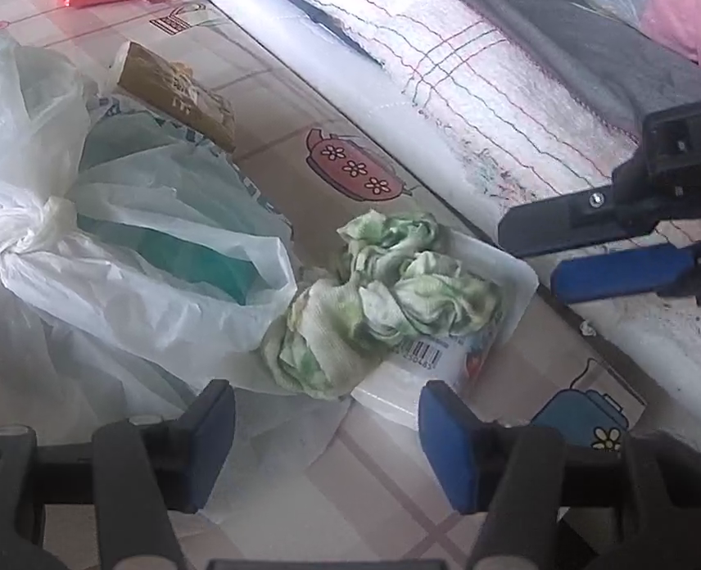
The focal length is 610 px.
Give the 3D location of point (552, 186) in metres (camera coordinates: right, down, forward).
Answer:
(0.108, -0.051, 0.311)

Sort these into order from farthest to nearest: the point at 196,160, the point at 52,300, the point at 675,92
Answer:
the point at 675,92 > the point at 196,160 > the point at 52,300

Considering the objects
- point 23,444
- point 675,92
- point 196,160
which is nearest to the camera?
point 23,444

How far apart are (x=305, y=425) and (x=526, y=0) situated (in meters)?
0.46

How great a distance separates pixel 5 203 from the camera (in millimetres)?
161

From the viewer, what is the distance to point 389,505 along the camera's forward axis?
22.0cm

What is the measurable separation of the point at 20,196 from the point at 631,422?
0.861 ft

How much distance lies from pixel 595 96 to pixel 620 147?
0.166ft

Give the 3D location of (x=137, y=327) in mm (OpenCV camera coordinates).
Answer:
(-60, 13, 166)

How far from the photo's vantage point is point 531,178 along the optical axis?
1.043 feet

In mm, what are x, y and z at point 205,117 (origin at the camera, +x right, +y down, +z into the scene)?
(-76, -87, 306)

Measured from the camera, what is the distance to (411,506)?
0.22 metres

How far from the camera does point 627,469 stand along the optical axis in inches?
3.31

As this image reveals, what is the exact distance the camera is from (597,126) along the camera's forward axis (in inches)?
13.45

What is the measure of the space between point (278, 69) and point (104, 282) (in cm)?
30.0

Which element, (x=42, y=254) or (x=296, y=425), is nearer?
(x=42, y=254)

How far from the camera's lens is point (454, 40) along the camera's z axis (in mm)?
367

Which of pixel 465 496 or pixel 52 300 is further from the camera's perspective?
pixel 52 300

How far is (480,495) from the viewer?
10.1cm

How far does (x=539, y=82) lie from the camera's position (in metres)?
0.35

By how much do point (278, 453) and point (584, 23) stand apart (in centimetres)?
48.1

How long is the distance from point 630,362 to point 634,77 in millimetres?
257
